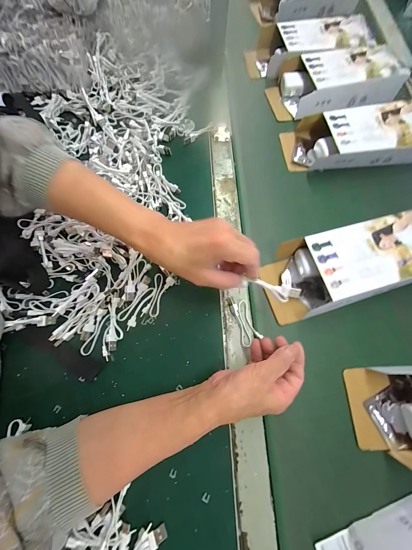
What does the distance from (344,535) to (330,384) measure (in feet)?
0.61

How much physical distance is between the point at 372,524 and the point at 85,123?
714 millimetres

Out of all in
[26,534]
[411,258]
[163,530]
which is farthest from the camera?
[411,258]

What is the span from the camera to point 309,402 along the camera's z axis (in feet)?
1.32

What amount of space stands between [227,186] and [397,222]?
26.6 cm

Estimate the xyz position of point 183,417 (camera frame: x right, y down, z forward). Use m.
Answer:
(-0.023, 0.148, 0.238)

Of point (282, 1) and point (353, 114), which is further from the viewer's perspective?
point (282, 1)

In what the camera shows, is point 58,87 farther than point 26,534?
Yes

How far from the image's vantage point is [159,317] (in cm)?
33.1

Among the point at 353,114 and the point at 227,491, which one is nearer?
the point at 227,491

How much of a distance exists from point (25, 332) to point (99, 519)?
0.794 ft

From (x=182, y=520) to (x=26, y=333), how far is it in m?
0.30

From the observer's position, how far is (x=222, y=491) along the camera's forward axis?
0.883 ft

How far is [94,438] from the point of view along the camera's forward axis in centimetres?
24.5

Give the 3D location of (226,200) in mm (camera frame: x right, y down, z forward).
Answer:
(35, -130, 400)

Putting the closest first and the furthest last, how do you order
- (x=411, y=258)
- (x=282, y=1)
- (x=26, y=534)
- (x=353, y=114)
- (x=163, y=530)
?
(x=26, y=534), (x=163, y=530), (x=411, y=258), (x=353, y=114), (x=282, y=1)

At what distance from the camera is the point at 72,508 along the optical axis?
0.744 ft

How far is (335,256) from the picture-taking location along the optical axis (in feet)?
1.04

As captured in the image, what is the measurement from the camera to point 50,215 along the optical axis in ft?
1.19

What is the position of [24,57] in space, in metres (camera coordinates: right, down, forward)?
(-0.313, -0.376, 0.397)

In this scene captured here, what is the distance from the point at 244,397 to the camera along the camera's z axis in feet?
0.76

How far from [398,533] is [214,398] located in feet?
0.80

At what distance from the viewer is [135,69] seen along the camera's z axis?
0.42m
